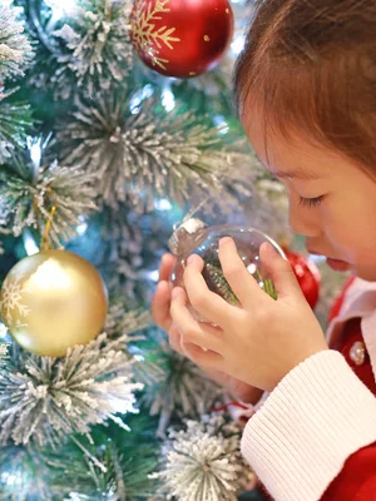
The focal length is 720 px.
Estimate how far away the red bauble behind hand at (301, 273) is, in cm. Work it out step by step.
Opposite edges: (284, 246), (313, 310)
Physical span ≈ 8.6 cm
Span in pixels = √((313 - 284)² + (310 - 246)²) = 70 px
Depth = focal length × physical span / span in pixels = 720 × 8.6 / 70 = 88.5 cm
